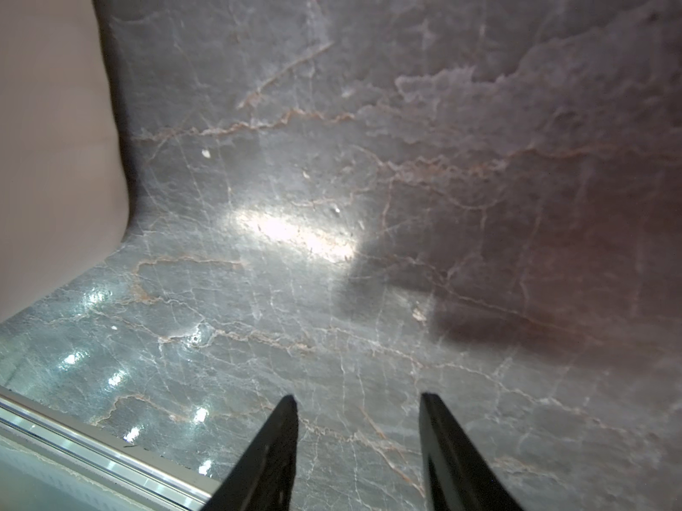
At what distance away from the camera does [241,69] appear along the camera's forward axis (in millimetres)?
90

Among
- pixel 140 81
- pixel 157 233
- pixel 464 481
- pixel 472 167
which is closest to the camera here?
pixel 464 481

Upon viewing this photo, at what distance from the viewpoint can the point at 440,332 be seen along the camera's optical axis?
10.8 cm

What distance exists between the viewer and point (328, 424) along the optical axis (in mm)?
152

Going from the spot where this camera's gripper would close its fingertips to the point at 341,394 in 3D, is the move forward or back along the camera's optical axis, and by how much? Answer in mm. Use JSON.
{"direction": "forward", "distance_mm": 44}

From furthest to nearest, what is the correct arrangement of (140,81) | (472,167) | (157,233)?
(157,233), (140,81), (472,167)

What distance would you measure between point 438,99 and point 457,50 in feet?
0.04

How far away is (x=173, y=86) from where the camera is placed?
99 mm

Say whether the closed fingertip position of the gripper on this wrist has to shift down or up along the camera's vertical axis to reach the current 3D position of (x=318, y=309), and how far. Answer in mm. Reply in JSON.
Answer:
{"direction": "up", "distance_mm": 29}

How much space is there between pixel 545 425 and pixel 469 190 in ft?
0.32

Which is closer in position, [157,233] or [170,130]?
[170,130]

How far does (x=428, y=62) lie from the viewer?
0.07 meters

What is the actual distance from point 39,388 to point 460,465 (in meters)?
0.32

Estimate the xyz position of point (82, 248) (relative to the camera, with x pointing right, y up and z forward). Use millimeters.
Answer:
(-88, 2, 104)

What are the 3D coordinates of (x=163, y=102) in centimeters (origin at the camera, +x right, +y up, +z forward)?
(-6.1, 4.9, 10.3)

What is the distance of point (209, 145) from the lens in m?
0.10

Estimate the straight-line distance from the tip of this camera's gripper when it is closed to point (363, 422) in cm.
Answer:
5.5

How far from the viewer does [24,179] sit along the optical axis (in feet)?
0.27

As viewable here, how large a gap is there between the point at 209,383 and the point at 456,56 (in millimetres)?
182

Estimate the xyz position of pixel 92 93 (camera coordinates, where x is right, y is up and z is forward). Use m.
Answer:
(-0.079, 0.048, 0.096)

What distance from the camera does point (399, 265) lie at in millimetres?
101

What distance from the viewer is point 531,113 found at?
7.2 centimetres

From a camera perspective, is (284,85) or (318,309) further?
(318,309)

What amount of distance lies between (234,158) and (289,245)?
3.4 centimetres

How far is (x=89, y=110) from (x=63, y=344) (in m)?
0.17

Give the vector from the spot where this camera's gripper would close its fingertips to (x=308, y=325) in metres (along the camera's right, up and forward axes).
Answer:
(-0.020, 0.021, 0.031)

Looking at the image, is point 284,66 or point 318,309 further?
point 318,309
